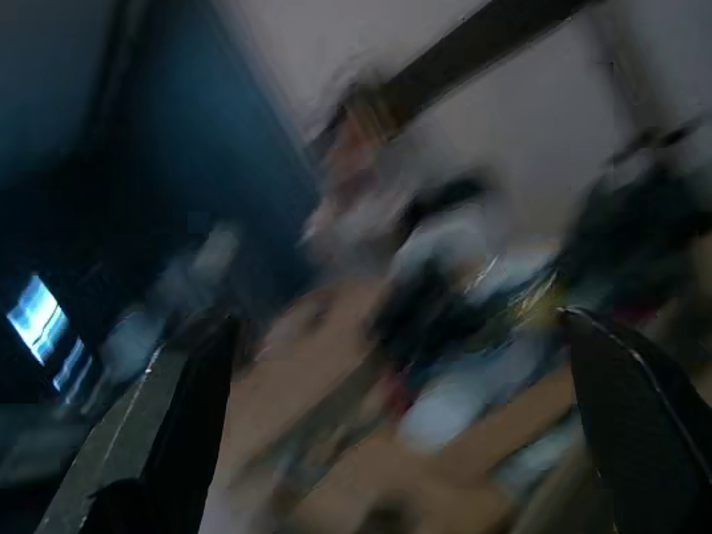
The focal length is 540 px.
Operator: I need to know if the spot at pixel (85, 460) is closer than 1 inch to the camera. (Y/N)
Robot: N.
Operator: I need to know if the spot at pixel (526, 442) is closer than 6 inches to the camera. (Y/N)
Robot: N.
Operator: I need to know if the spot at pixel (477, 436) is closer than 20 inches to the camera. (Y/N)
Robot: Y.
